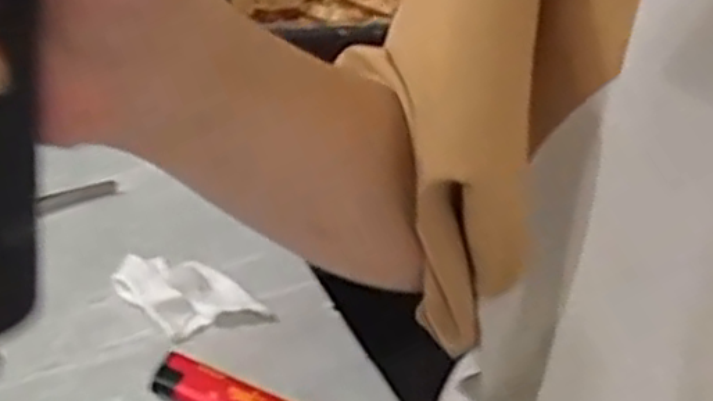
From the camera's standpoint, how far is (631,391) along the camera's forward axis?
24.7cm

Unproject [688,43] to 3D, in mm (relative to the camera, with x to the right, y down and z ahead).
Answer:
(74, -36, 217)

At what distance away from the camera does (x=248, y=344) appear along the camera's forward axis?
1.237ft

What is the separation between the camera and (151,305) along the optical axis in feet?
1.208

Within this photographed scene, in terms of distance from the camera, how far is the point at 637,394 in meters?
0.247

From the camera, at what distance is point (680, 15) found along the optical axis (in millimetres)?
216

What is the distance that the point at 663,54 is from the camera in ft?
0.720

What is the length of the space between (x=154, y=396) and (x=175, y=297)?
0.047 m

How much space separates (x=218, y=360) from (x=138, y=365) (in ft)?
0.112

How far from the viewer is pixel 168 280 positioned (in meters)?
0.384

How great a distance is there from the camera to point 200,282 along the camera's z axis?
391mm

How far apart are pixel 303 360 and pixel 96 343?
0.278 feet

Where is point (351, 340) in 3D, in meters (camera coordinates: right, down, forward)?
(-0.004, 0.058, 0.388)

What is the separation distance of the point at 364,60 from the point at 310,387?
0.428 feet

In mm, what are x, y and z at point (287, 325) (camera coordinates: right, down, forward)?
(-31, 53, 389)

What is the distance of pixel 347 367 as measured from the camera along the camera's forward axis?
1.233 ft
